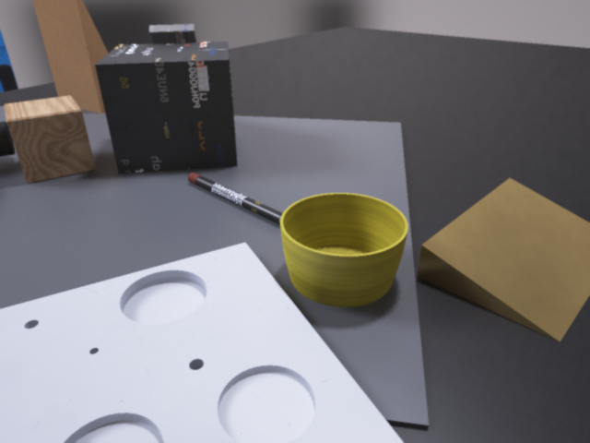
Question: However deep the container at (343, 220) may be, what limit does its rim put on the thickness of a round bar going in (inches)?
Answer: About 2.6in.

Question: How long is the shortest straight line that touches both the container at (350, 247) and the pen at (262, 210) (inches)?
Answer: About 0.9in.

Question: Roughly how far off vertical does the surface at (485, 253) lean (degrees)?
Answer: About 75 degrees.

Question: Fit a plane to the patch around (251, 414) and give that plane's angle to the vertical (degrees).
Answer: About 90 degrees.

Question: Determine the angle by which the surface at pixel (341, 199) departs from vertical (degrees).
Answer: About 3 degrees.

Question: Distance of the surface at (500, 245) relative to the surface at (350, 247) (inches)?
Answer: About 3.5in.

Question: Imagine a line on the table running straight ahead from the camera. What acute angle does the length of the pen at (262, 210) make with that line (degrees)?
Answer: About 46 degrees.

